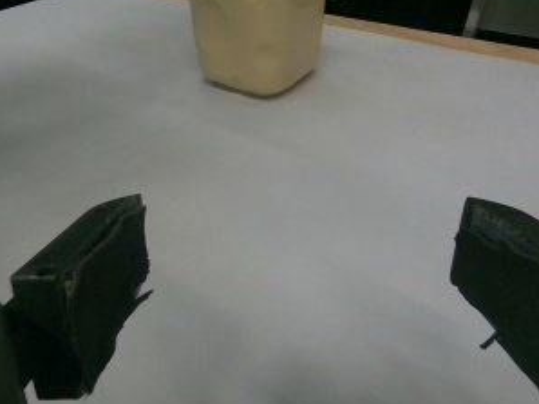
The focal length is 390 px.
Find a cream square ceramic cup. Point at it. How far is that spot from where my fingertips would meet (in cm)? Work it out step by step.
Where the fingertips would meet: at (290, 220), depth ≈ 11.2 cm
Cream square ceramic cup: at (255, 17), depth ≈ 25.9 cm
Forward = object depth - fingertip depth = 25.9 - 11.2 = 14.7 cm
Right of the fingertips ≈ -1.1 cm
Down from the fingertips ≈ -12.5 cm
Total distance = √(forward² + right² + down²) = √(14.7² + (-1.1)² + (-12.5)²) = 19.3 cm
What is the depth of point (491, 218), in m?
0.08
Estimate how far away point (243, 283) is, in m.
0.18
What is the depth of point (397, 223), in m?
0.20
